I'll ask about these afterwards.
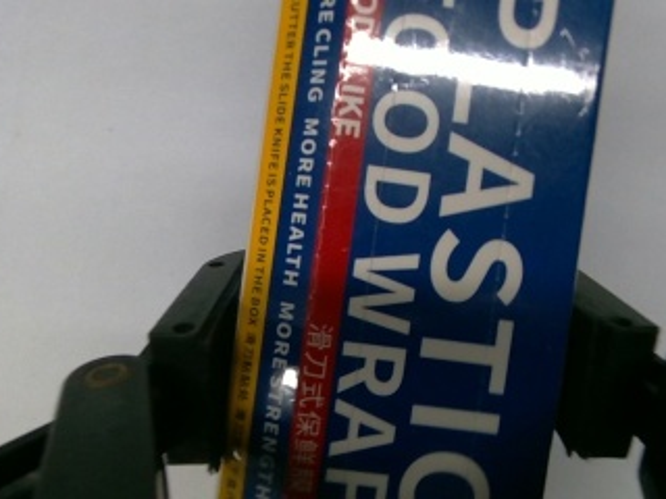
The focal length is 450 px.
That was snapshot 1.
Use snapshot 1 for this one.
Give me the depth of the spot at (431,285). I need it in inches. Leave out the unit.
2.4
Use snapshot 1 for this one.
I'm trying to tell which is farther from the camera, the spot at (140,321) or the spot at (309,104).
spot at (140,321)
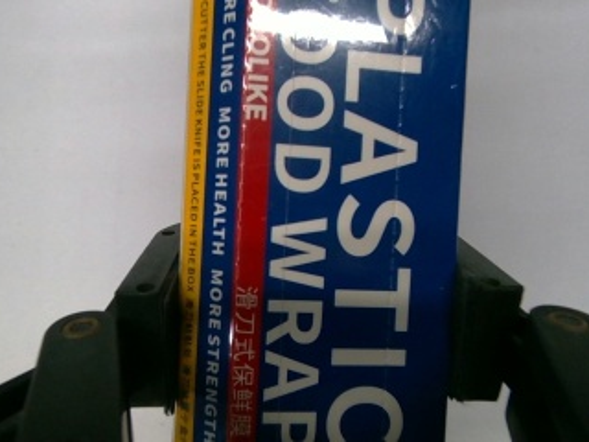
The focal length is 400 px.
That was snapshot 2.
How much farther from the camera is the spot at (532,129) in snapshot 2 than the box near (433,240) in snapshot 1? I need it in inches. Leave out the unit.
4.9
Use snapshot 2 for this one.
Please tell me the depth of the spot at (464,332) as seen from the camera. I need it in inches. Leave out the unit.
2.6
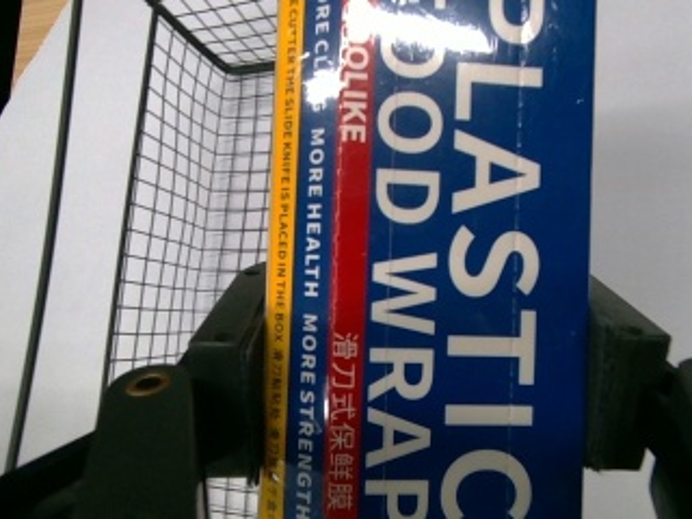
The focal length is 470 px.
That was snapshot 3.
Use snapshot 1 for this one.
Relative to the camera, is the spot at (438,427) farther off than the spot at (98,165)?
nope
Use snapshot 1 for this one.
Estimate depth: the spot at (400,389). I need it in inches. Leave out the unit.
2.4
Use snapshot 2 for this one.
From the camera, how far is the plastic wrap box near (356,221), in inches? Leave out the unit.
2.5
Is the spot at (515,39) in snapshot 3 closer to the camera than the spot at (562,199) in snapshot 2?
yep
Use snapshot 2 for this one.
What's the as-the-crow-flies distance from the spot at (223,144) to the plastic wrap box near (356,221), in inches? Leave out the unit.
1.0
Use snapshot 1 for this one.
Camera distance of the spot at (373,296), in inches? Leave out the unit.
2.4
